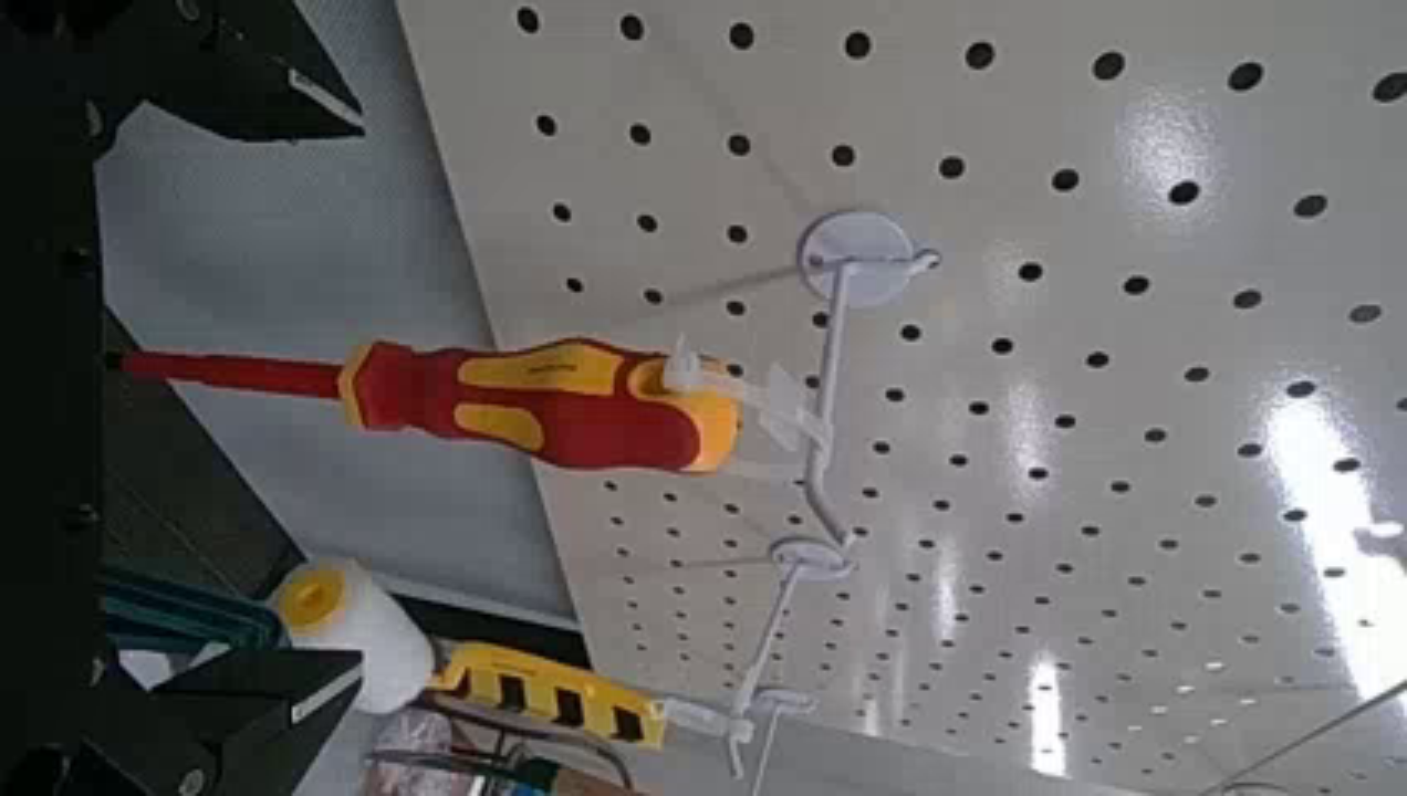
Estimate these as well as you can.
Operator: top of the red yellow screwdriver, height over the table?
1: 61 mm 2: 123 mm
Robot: 2
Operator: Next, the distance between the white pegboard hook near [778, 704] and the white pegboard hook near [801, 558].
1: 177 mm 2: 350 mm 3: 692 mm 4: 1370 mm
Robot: 1
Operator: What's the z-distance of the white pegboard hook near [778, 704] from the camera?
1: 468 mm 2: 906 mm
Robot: 1
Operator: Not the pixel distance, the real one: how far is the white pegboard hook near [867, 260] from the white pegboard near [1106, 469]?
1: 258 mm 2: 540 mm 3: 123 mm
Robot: 3
